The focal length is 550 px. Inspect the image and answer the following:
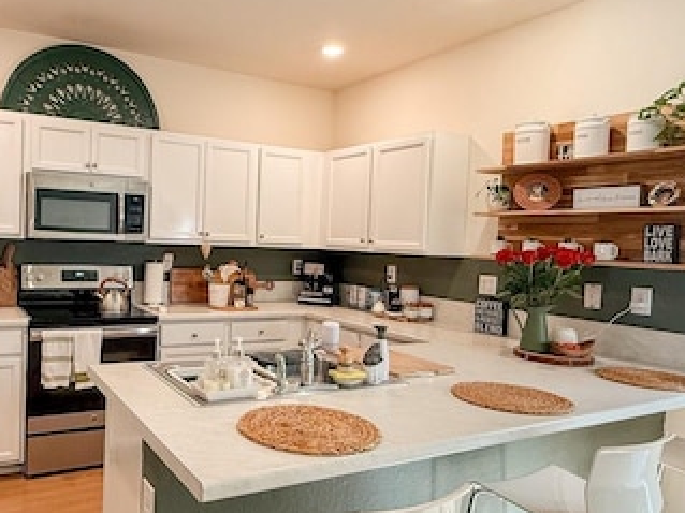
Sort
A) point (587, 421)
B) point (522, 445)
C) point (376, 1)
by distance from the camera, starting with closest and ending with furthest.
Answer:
point (587, 421)
point (522, 445)
point (376, 1)

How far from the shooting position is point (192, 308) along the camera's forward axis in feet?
12.7

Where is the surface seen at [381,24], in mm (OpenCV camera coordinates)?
(185, -1375, 3377)

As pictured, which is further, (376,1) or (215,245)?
(215,245)

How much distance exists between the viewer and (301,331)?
4035 millimetres

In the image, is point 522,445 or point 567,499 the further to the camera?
point 522,445

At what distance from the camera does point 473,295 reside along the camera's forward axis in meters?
3.71

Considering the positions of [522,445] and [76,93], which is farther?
[76,93]

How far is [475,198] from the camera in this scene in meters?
3.69

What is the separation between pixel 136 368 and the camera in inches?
75.9

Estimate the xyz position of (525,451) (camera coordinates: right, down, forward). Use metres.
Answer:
(0.66, 0.75, 2.27)

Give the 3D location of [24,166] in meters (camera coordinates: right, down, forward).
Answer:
(-1.97, -0.56, 3.09)

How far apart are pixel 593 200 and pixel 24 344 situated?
122 inches

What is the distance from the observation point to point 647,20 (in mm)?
2935

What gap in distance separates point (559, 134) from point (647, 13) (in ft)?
2.09

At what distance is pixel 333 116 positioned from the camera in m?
4.86

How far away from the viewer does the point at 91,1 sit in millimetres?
2887

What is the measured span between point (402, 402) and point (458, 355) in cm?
98

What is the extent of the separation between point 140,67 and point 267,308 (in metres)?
2.01

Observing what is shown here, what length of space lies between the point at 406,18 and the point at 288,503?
2731mm

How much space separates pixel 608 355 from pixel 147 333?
2543 millimetres

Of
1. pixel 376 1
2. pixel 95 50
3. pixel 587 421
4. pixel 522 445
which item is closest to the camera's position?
pixel 587 421
